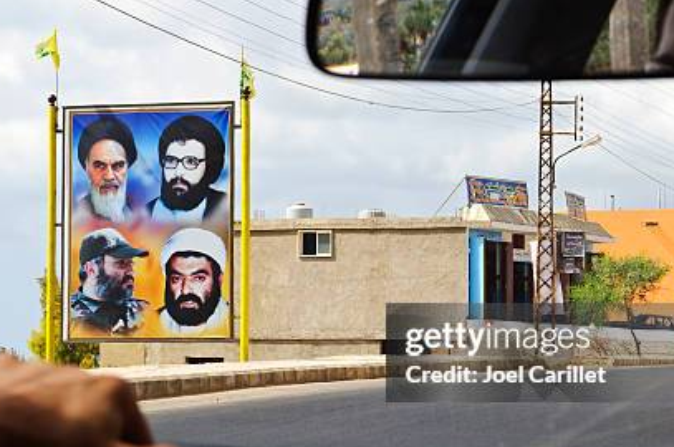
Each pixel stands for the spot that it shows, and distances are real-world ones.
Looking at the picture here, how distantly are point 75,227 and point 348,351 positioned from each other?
57.8 feet

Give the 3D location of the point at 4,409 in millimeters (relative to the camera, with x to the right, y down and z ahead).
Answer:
(-351, 196, 1642)

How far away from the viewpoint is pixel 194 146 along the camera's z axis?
31936 millimetres

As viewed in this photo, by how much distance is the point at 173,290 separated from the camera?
32127mm

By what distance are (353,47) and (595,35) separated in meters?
0.45

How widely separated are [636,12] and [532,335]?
40251mm

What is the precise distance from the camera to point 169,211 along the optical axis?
32.6 m

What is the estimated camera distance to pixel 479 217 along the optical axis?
55.2 meters

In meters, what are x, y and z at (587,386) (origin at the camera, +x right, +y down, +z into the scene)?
(3.98, 2.60, 25.06)

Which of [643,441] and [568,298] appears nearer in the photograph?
[643,441]

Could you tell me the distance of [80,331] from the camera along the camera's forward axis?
32.7 meters

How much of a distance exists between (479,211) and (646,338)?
490 inches

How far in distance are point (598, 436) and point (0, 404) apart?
560 inches

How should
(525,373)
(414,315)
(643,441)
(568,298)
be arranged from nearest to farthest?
(643,441)
(525,373)
(414,315)
(568,298)

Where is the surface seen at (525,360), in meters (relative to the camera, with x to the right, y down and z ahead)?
(4.20, 3.04, 35.00)

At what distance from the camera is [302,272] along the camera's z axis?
4969 cm

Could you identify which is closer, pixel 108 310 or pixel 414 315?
pixel 108 310

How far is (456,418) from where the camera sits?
1774 cm

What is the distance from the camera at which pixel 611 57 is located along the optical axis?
9.18ft

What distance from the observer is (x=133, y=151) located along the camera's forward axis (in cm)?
3270

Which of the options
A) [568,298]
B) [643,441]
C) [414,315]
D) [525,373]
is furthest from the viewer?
[568,298]

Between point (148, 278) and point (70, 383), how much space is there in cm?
3130
